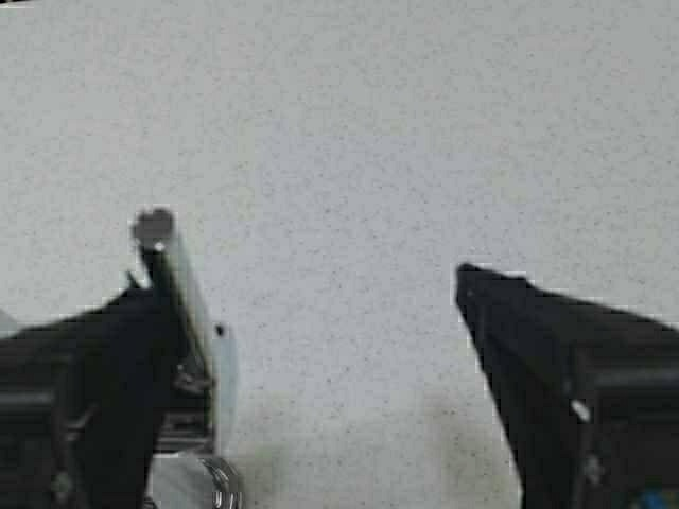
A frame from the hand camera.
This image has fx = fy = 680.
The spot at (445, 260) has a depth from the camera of 367mm.
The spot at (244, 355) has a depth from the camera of 355mm.
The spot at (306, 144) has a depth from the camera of 425mm.
